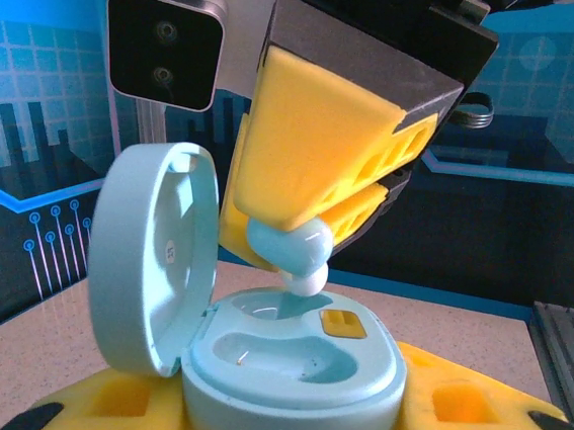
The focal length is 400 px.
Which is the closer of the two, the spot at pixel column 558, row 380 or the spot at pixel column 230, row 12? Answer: Measured from the camera, the closer of the spot at pixel column 558, row 380 and the spot at pixel column 230, row 12 is the spot at pixel column 230, row 12.
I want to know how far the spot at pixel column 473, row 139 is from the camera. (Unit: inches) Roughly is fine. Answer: Looking through the camera, the spot at pixel column 473, row 139 is about 24 inches away.
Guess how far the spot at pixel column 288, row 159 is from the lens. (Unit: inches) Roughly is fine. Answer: The distance from the camera to the spot at pixel column 288, row 159 is 3 inches.
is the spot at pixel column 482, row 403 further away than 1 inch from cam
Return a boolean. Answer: true
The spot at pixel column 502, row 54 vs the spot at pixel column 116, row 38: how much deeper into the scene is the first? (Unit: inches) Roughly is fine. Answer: Depth-wise, the spot at pixel column 502, row 54 exceeds the spot at pixel column 116, row 38 by 16 inches.
